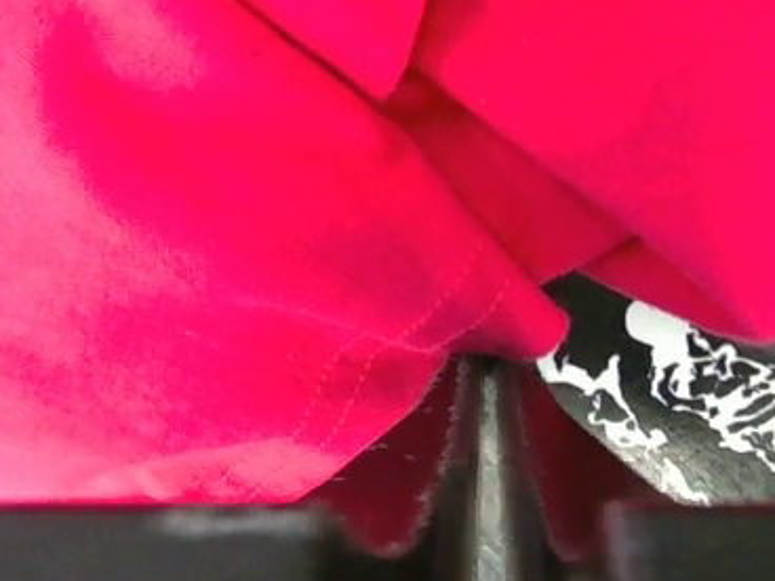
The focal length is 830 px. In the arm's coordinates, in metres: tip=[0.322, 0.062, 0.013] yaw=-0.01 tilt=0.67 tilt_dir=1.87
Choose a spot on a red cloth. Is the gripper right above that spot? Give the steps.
Red cloth: at (239, 66)
Going straight down, the gripper lands at: (487, 366)
Offset right in the image ≈ -0.022 m
Offset up in the image ≈ 0.053 m
Image right, in the arm's axes = (cos(yaw), sin(yaw)) = (cos(-0.01), sin(-0.01)) = (1.000, -0.010)
Image up, in the arm's axes = (-sin(yaw), cos(yaw)) = (0.010, 1.000)
Move = offset right × image right + offset up × image up = -0.022 × (1.000, -0.010) + 0.053 × (0.010, 1.000) = (-0.021, 0.053) m
New position = tip + move = (0.322, 0.062) + (-0.021, 0.053) = (0.301, 0.115) m
Length of the move = √((-0.021)² + 0.053²) = 0.057 m
Lined up (within 0.02 m)? 0.057 ≥ 0.02, so no
